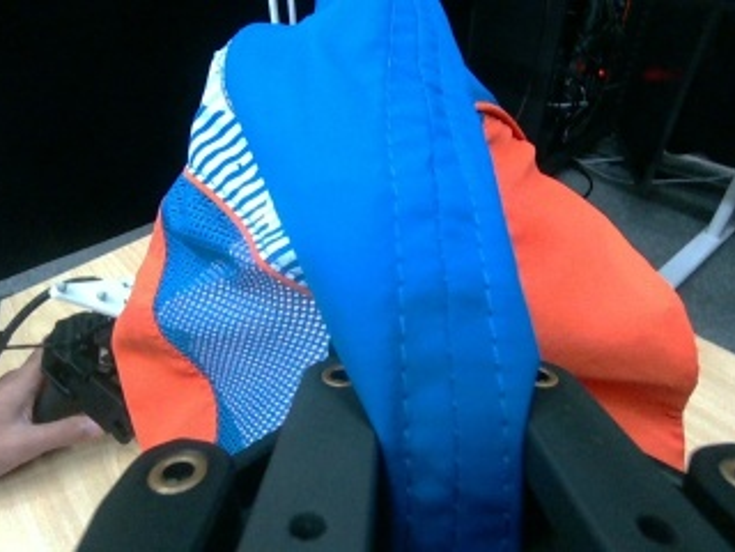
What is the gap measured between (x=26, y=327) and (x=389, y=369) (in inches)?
23.24

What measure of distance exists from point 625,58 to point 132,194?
72.73 inches

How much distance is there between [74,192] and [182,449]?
67.84 inches

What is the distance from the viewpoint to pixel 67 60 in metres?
1.307

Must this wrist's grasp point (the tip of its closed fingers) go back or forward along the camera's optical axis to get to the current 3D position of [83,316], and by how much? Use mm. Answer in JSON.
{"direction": "forward", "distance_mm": 264}

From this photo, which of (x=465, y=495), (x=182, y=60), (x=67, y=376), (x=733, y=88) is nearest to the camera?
(x=465, y=495)

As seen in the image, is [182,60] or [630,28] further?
[630,28]

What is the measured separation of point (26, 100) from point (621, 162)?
204.3cm

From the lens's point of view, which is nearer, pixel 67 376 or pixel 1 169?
pixel 67 376

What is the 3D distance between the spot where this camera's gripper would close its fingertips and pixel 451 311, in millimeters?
42

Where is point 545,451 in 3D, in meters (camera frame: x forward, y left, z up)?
(0.064, -0.023, -0.022)

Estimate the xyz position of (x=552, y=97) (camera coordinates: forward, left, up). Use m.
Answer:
(1.811, -0.669, 0.645)

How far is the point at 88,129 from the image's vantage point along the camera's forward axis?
1.439 metres

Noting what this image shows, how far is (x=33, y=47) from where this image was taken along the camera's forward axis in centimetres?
124.3

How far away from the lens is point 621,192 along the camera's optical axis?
1872mm

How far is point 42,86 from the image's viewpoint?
130.4 cm

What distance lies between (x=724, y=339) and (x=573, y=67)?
3.547 feet

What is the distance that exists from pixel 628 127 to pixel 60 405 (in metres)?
2.051

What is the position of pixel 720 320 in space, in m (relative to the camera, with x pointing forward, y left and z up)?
(1.353, -0.952, -0.121)

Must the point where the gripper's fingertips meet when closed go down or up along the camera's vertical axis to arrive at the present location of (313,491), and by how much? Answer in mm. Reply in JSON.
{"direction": "down", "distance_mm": 18}

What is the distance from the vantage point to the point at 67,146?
1.427 m

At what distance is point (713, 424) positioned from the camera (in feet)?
1.391

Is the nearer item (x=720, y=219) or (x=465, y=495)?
(x=465, y=495)

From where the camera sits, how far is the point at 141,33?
1.383 meters

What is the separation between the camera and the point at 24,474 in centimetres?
39.7

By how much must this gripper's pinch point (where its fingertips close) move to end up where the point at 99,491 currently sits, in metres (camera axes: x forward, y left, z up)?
(0.276, 0.218, -0.163)

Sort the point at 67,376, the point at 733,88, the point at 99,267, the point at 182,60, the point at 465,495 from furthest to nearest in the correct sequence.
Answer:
the point at 733,88 → the point at 182,60 → the point at 99,267 → the point at 67,376 → the point at 465,495
